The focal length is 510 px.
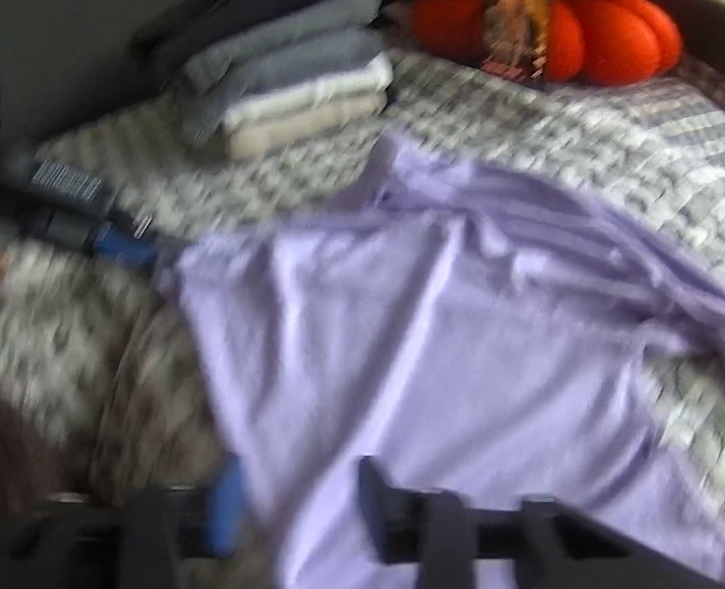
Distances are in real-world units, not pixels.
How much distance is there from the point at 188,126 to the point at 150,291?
0.167 metres

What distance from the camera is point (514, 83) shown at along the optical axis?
468mm

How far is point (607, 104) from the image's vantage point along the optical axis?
0.458 metres

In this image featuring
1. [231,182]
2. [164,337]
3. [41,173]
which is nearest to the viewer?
[41,173]

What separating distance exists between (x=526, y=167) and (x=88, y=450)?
0.351m

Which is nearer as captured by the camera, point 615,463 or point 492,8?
point 615,463

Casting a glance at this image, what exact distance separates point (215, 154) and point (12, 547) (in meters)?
0.405

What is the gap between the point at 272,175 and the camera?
405mm

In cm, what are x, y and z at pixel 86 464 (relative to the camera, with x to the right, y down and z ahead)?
(-16.4, 10.0, 25.8)

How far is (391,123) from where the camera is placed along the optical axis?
44.4 centimetres

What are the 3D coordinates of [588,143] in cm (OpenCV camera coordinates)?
(17.8, -11.9, 35.6)

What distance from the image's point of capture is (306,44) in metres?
0.378

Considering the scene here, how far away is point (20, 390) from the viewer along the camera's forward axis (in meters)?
0.288

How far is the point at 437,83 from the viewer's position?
46.1 centimetres

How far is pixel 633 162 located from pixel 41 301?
46.8 cm

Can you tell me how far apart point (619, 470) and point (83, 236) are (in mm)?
299

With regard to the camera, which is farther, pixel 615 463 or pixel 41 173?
pixel 41 173

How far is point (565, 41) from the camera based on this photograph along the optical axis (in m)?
0.442

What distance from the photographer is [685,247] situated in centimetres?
27.9

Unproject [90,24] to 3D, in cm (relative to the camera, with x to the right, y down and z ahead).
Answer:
(-32.9, -35.7, 51.0)

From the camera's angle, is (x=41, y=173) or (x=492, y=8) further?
(x=492, y=8)

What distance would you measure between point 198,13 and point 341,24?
12.7cm

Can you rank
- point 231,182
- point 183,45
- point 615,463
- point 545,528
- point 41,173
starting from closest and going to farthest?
point 545,528 < point 615,463 < point 41,173 < point 183,45 < point 231,182
